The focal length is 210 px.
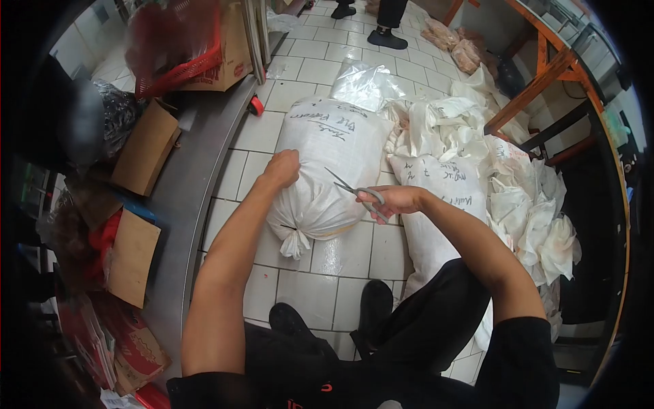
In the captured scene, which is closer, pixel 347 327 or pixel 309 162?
pixel 309 162

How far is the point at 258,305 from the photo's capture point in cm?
64.0

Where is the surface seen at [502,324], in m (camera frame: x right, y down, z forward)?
(0.235, 0.171, 0.178)

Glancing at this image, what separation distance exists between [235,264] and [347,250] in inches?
19.86

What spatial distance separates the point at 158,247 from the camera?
47.8 centimetres

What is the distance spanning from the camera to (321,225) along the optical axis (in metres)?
0.57

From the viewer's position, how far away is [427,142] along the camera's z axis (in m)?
0.68

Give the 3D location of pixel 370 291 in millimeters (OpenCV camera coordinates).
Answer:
(133, 314, 669)

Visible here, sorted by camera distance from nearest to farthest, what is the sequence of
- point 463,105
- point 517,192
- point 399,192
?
point 399,192, point 517,192, point 463,105

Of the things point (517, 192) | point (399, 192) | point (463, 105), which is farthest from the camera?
point (463, 105)

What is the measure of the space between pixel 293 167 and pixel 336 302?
0.49m

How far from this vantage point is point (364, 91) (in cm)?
88.2

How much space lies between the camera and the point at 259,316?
0.62 meters

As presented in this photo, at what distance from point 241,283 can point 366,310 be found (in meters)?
0.51

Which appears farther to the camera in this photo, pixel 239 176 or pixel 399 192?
pixel 239 176

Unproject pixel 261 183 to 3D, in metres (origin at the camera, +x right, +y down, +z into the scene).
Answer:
(-0.138, -0.032, 0.392)

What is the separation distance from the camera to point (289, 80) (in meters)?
0.89

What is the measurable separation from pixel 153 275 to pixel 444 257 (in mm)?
939

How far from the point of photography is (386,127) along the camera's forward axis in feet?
2.41

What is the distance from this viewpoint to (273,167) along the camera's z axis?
1.423ft

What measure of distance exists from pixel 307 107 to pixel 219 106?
0.32m

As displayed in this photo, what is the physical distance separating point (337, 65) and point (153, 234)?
3.562ft

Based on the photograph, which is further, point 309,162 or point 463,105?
point 463,105
